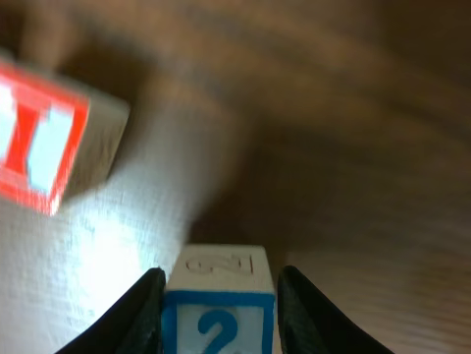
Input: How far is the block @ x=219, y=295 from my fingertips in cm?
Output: 1.4 centimetres
